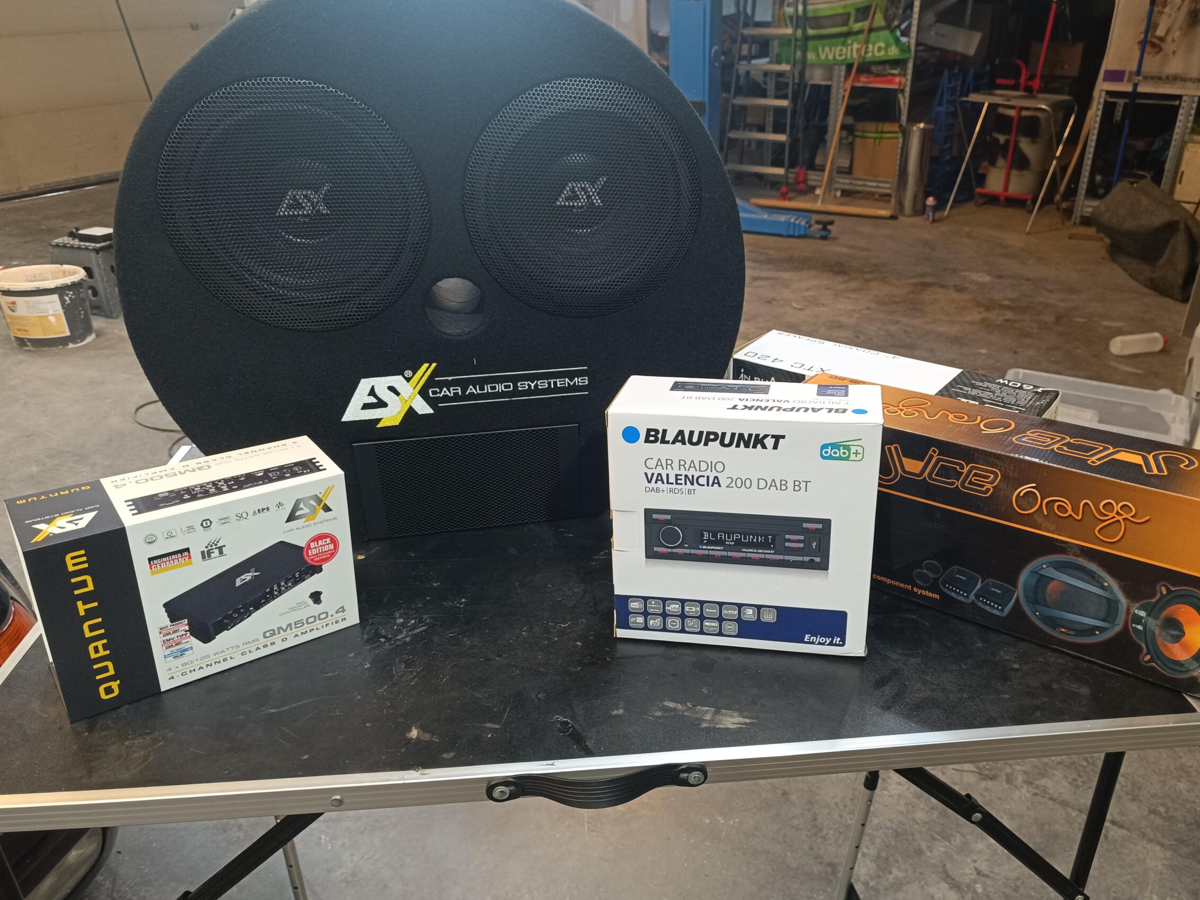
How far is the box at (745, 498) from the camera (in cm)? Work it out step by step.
Edges: (745, 380), (745, 647)
Actual span ≈ 23.3 cm
Span in pixels = 647 - 380 = 267 px
Focal length ≈ 940 px
Depth = focal length * actual span / span in pixels = 940 * 23.3 / 267 = 82.0 cm
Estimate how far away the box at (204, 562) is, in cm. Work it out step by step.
Edges: (35, 606), (349, 517)
Actual span ≈ 27.2 cm
Span in pixels = sqrt((349 - 35)^2 + (606 - 517)^2) = 326 px
Depth = focal length * actual span / span in pixels = 940 * 27.2 / 326 = 78.4 cm
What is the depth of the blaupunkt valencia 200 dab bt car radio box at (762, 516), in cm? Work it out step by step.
Edges: (745, 380), (745, 646)
Actual span ≈ 23.3 cm
Span in pixels = 646 - 380 = 266 px
Depth = focal length * actual span / span in pixels = 940 * 23.3 / 266 = 82.3 cm
